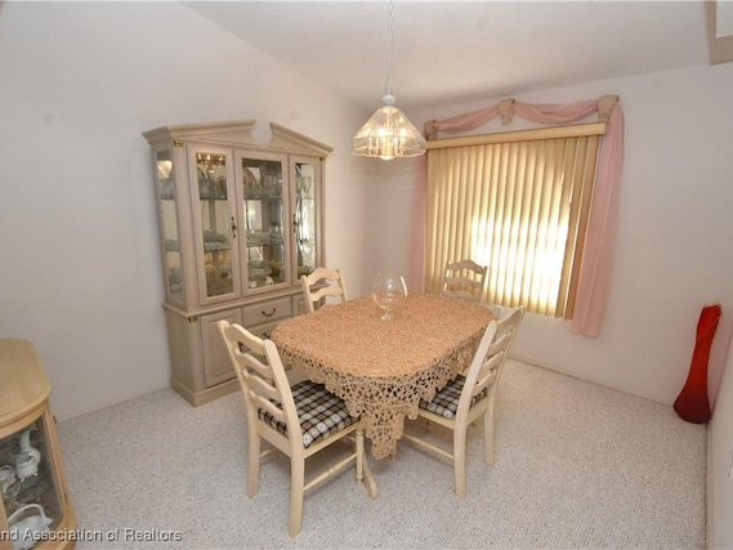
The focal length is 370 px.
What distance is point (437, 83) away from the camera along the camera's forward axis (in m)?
2.97

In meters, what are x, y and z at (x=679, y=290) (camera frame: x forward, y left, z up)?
(2.54, -2.09, -0.10)

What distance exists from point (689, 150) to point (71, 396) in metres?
4.22

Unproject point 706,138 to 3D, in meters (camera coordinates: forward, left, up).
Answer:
(2.34, -2.09, 0.84)

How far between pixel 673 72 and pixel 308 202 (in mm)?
2592

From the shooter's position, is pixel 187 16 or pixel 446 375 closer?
pixel 446 375

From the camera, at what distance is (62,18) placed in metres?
2.04

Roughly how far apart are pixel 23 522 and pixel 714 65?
410cm

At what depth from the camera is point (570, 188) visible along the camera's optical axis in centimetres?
285

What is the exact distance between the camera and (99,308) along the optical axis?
240cm

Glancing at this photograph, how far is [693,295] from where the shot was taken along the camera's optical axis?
250 cm

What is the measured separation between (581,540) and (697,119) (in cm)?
249

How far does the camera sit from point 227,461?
2015 millimetres

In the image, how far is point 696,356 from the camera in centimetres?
240

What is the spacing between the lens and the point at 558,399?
8.91 ft

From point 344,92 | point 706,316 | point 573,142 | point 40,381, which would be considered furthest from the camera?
point 344,92

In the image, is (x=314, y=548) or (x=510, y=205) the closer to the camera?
(x=314, y=548)

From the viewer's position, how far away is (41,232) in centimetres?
212

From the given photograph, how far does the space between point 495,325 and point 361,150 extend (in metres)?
1.16

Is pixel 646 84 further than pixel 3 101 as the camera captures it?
Yes

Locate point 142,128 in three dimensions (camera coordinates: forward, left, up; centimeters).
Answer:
(241, 146, 96)

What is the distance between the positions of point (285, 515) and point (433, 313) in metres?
1.25

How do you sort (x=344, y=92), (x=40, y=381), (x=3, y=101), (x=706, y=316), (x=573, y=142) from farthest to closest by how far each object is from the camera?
1. (x=344, y=92)
2. (x=573, y=142)
3. (x=706, y=316)
4. (x=3, y=101)
5. (x=40, y=381)
